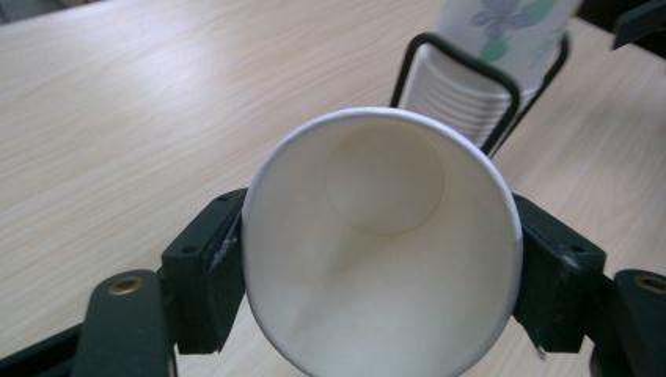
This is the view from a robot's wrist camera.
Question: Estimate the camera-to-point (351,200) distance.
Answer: ~5.0 inches

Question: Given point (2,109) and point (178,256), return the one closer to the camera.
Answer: point (178,256)

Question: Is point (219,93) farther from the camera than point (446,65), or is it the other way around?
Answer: point (219,93)

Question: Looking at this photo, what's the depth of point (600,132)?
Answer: ~14.0 inches

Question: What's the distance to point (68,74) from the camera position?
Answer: ~12.2 inches

